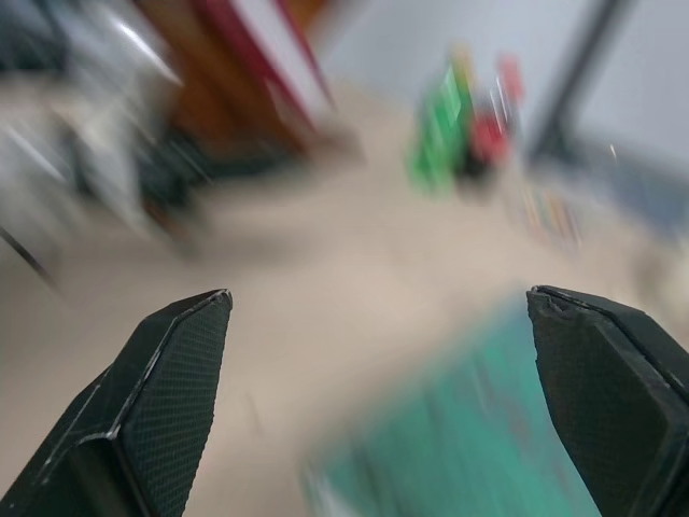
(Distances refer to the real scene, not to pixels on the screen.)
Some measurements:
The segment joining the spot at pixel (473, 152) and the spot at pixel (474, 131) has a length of 1.0 in.
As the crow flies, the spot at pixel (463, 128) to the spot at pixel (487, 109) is 1.3 in.
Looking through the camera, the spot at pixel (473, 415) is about 9.7 in away.
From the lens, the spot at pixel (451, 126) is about 20.0 in away.
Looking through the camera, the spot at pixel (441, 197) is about 19.7 in away.
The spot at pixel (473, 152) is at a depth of 20.6 in.
